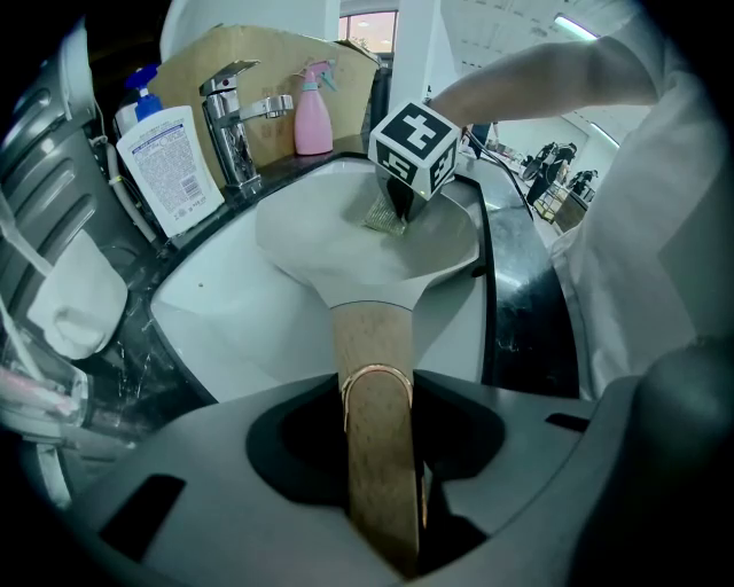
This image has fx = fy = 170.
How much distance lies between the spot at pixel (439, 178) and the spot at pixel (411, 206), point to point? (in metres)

Around 0.096 metres

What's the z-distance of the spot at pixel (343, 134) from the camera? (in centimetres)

Around 45.1 centimetres

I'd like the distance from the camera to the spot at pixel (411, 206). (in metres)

Around 0.268 metres

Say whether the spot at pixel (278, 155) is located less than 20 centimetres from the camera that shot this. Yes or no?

No

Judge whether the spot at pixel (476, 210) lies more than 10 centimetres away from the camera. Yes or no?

Yes

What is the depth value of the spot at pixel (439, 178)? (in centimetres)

Around 17.4 centimetres

